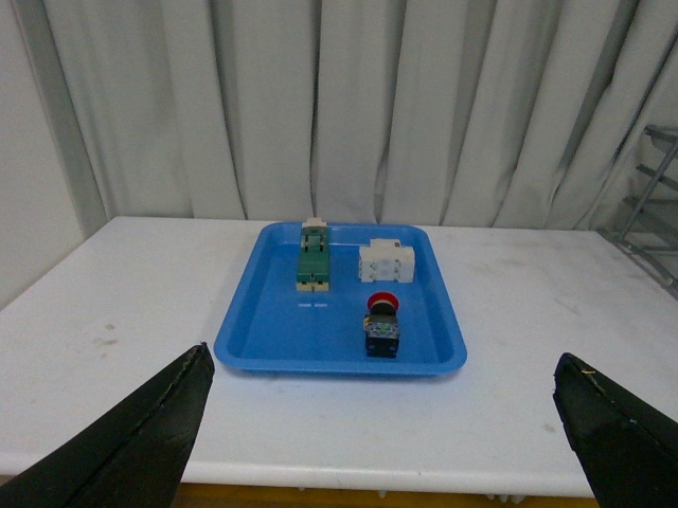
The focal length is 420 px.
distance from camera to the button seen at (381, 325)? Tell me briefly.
18.4 in.
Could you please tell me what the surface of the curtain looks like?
Plain with vertical folds
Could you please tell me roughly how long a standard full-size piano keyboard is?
About 1.2 metres
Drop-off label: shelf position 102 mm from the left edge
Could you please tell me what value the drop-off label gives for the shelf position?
The label gives a shelf position of 102 mm.
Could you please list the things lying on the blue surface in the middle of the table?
A green part, a white part, and a black part with a red top
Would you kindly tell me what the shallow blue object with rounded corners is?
A tray
